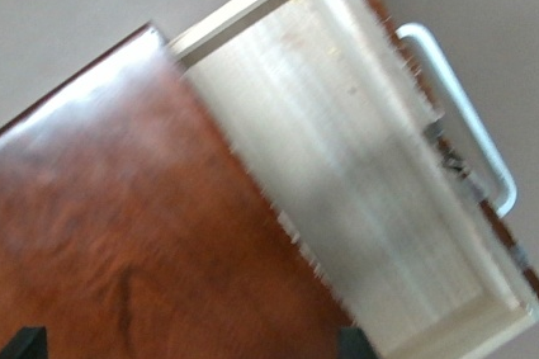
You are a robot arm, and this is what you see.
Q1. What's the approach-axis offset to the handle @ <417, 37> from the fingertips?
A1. 0.218 m.

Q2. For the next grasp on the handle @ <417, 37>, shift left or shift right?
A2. Right.

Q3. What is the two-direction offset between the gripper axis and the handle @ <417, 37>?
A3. Right 0.157 m; up 0.132 m.

